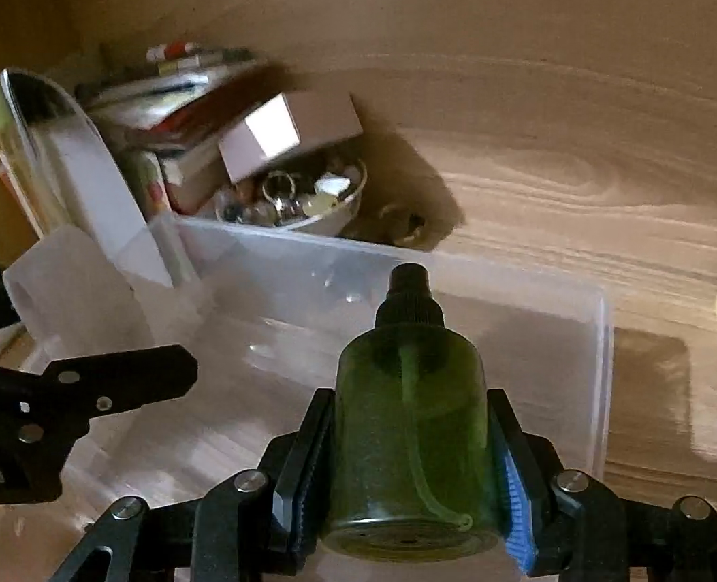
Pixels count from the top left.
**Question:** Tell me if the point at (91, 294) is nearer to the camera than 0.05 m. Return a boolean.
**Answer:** False

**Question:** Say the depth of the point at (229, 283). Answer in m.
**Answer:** 0.264 m

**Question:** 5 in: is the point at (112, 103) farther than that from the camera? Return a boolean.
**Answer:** True

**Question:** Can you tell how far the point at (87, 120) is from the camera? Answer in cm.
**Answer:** 21.3 cm

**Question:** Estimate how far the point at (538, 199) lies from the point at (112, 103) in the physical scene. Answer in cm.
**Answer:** 32.2 cm

